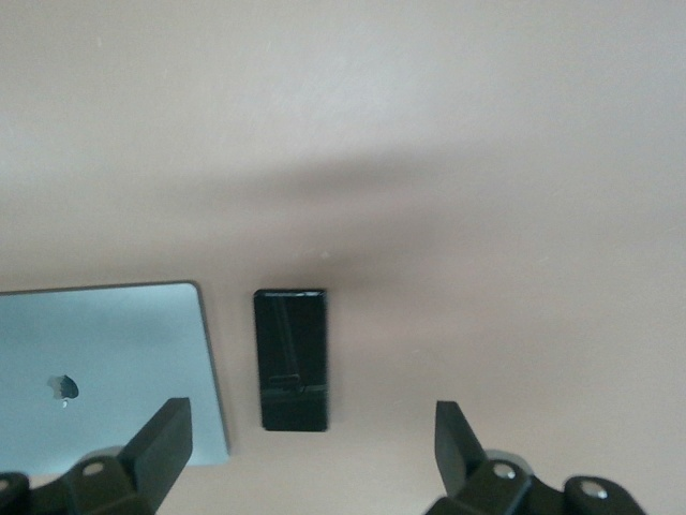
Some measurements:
Determine the physical width of the phone @ <291, 359>.
approximately 0.070 m
